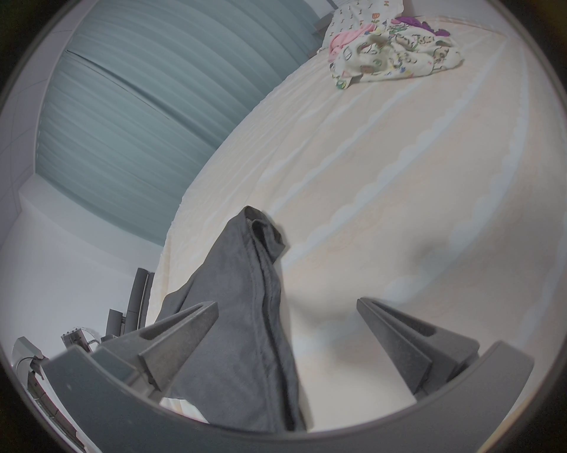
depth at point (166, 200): 1546 mm.
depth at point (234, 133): 869 mm.
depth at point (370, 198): 117 mm.
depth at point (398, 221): 95 mm.
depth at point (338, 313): 95 mm.
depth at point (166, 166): 1293 mm.
